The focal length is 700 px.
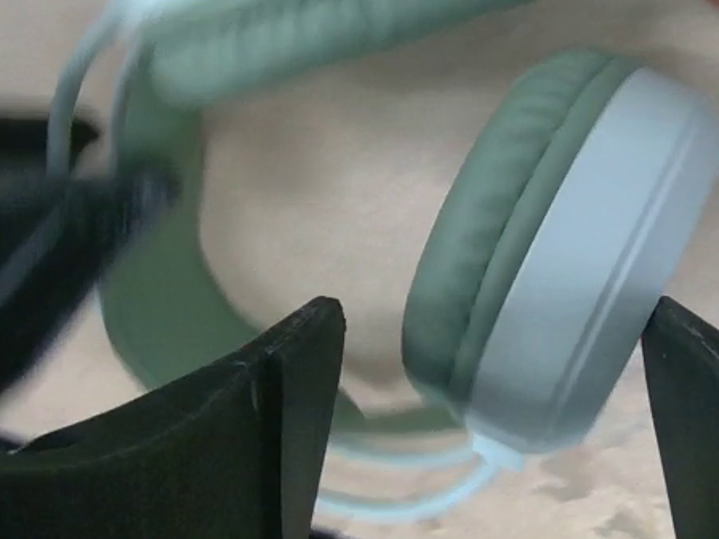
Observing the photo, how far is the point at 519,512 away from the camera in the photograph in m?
0.27

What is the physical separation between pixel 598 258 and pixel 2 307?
15.4cm

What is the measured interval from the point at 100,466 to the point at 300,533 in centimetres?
6.5

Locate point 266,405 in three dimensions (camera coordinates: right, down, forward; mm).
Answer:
(-13, 19, 105)

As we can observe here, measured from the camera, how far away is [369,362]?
0.28 m

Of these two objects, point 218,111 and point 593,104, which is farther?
point 218,111

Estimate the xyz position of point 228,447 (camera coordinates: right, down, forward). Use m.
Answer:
(-0.016, 0.022, 0.092)

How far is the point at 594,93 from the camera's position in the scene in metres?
0.12

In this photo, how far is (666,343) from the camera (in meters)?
0.12

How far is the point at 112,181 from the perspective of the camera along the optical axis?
21.1 cm

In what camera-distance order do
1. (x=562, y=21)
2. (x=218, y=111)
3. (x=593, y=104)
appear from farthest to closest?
1. (x=218, y=111)
2. (x=562, y=21)
3. (x=593, y=104)

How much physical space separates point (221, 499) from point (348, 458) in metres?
0.21

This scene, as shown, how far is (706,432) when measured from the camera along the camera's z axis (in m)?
0.10

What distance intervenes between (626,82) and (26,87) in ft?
0.80

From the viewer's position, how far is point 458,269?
0.423 ft

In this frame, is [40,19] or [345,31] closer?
[345,31]

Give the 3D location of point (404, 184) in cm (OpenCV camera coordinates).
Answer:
(1.6, -2.9, 24.0)

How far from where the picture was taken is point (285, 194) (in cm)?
26.1

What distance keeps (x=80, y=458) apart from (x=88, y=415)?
300 millimetres

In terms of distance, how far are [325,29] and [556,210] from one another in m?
0.06

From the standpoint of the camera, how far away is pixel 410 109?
0.749 ft

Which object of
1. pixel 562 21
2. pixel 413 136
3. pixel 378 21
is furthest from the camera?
pixel 413 136

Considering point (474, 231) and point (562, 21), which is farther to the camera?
point (562, 21)
